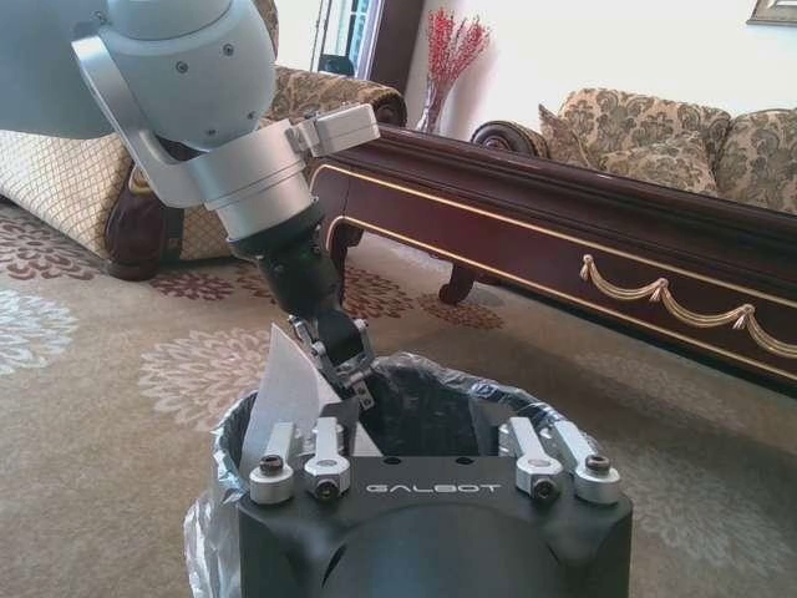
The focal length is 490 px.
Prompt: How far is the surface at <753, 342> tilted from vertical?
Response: 4 degrees

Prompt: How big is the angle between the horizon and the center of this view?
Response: 17 degrees

